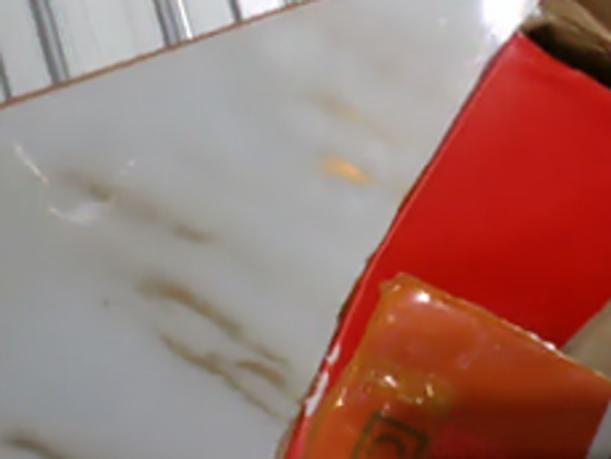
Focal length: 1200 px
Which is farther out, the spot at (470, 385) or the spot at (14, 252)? spot at (14, 252)
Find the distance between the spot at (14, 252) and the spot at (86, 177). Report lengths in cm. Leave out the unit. 3.9
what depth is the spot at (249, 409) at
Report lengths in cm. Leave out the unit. 42.3
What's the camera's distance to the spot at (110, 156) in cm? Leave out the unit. 43.1
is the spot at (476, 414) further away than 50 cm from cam No.
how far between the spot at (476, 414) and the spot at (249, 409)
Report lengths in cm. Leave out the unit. 16.7
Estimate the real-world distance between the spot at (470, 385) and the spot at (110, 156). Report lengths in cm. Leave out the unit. 20.4
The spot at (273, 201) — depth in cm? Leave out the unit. 42.3
